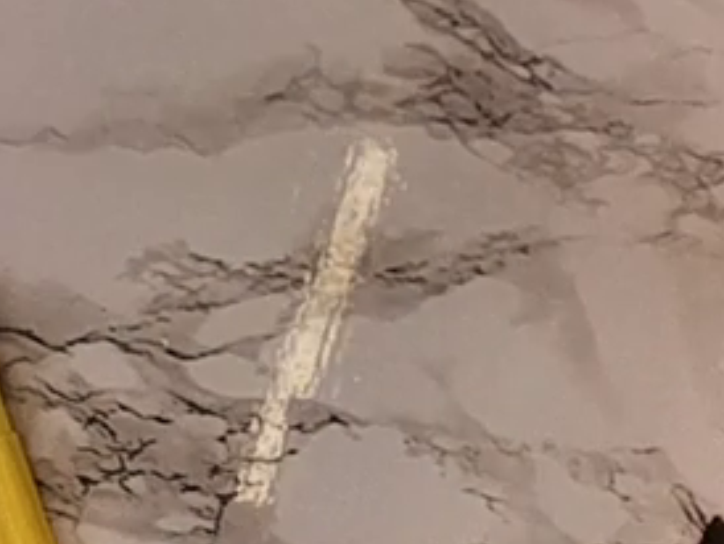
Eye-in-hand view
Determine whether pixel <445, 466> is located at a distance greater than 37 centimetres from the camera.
No
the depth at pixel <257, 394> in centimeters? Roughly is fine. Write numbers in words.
Twenty-seven centimetres
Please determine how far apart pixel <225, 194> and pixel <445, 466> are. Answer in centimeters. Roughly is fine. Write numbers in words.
Eleven centimetres
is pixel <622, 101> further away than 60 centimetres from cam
No
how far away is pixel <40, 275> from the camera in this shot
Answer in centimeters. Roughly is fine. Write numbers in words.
Twenty-seven centimetres
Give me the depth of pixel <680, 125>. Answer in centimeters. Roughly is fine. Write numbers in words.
Twenty-nine centimetres
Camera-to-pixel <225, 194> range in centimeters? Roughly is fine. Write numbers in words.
Twenty-eight centimetres
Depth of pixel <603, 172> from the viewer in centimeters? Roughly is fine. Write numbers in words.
Twenty-eight centimetres
